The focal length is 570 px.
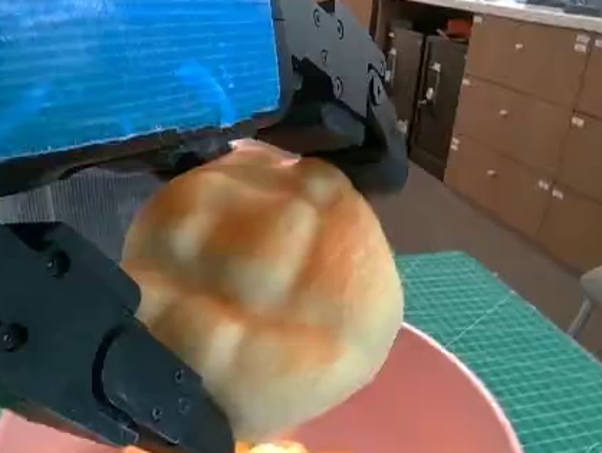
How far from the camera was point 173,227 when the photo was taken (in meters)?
0.131

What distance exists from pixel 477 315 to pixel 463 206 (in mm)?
1974

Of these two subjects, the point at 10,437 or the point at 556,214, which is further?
the point at 556,214

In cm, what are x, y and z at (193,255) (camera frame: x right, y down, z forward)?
(-2.5, 0.7, 12.9)

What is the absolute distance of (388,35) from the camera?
122.21 inches

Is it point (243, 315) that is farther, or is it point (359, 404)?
point (359, 404)

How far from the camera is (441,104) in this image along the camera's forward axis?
2612 mm

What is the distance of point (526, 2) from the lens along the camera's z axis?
227.2 cm

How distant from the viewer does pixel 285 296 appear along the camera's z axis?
128 mm

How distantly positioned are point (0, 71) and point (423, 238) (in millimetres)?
2072

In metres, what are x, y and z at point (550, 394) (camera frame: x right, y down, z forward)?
(0.169, 0.114, 0.387)

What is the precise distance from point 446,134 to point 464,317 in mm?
2247

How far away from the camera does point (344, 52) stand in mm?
140

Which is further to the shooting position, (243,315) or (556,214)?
(556,214)

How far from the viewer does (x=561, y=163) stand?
190.2 cm

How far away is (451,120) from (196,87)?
260.5 centimetres

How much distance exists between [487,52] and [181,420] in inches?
92.69

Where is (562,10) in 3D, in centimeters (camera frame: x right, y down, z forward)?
(91.9, -75.9, 199.5)

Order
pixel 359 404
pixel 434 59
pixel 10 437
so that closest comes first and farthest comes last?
1. pixel 10 437
2. pixel 359 404
3. pixel 434 59

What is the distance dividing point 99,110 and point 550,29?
2.137m

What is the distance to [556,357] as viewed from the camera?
428 mm

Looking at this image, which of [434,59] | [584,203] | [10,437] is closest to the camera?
[10,437]

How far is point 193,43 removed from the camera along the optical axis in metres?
0.076
